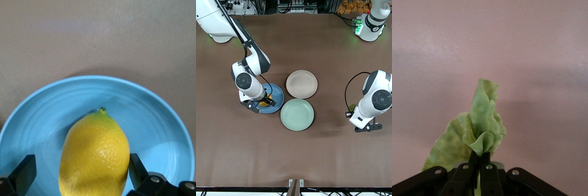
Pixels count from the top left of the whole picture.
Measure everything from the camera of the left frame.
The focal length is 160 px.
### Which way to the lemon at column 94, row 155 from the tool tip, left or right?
right

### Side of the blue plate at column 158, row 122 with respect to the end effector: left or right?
right

